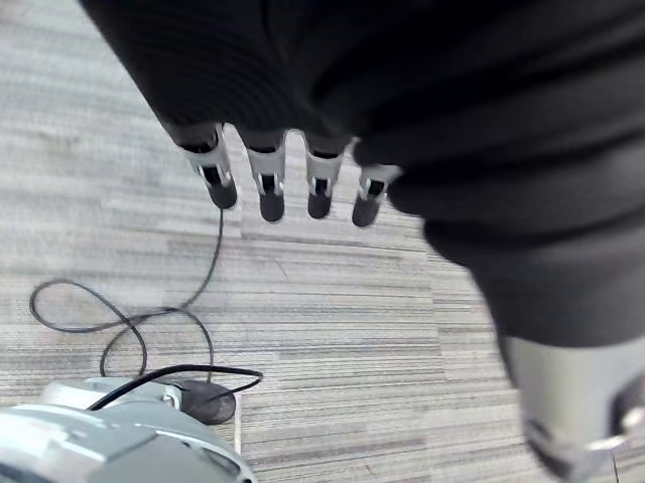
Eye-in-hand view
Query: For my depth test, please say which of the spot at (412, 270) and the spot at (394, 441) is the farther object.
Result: Looks like the spot at (412, 270).
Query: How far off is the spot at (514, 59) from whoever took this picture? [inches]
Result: 1.6 inches, roughly.
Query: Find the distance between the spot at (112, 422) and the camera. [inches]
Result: Around 7.0 inches.
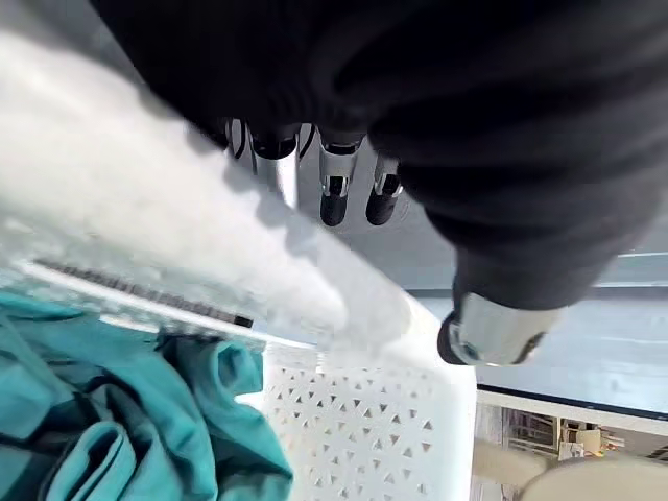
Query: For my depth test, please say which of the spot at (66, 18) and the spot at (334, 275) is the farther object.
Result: Looks like the spot at (334, 275).
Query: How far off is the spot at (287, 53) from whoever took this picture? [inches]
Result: 2.0 inches, roughly.
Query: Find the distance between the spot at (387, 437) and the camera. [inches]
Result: Around 7.1 inches.
